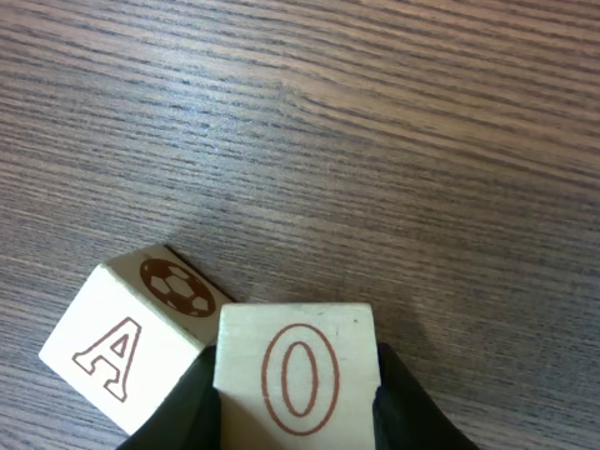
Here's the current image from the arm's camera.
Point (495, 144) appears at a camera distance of 0.103 meters.
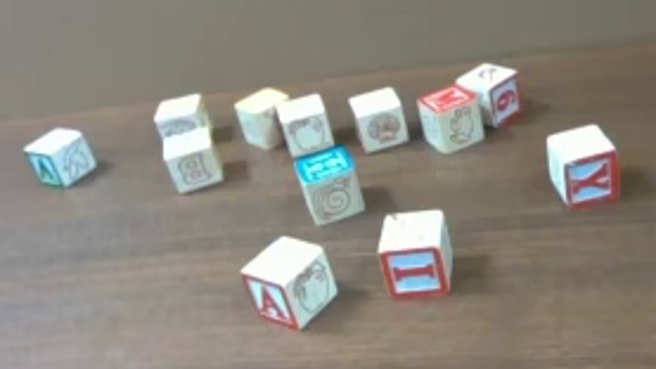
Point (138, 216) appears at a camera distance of 0.514 meters.
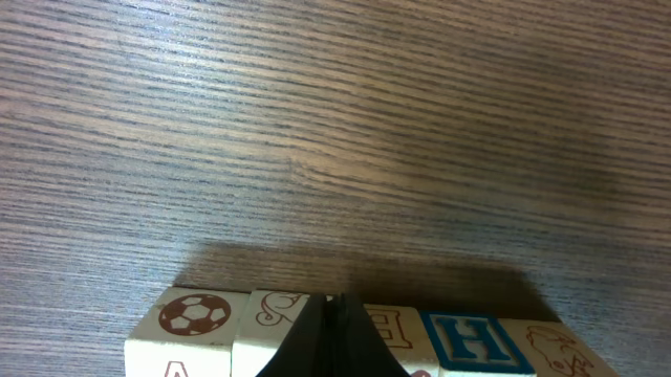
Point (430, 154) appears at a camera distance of 0.113 meters.
